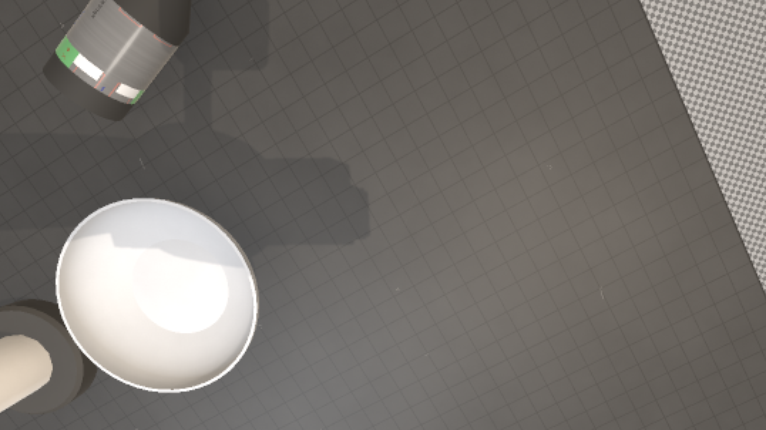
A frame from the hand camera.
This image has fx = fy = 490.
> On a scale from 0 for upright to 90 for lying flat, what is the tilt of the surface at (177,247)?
89°
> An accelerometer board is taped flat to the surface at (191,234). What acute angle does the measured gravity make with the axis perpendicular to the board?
28°
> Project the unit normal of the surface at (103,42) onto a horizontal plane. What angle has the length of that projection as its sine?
11°
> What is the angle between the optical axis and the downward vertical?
9°
